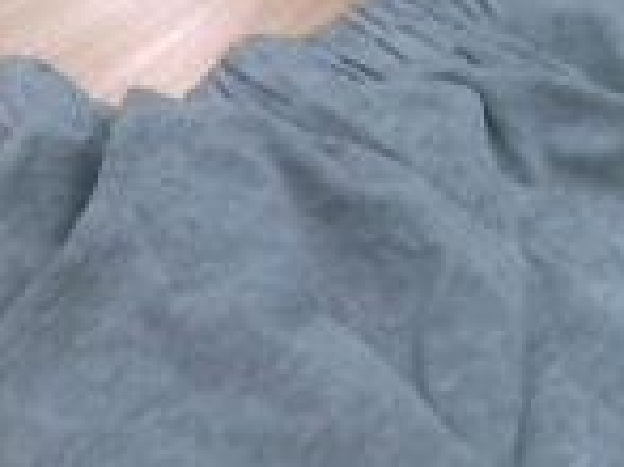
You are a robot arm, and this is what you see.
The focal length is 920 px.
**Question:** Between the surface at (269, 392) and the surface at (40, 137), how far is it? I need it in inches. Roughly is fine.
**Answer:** 3 in

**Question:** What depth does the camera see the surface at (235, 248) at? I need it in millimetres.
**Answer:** 205 mm

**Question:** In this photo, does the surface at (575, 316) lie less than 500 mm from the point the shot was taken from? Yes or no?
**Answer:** Yes

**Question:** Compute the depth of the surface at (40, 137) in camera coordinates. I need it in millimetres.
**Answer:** 212 mm

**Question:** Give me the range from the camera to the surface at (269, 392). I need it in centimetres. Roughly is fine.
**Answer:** 18 cm

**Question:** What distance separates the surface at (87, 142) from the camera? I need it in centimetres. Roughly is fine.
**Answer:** 21 cm

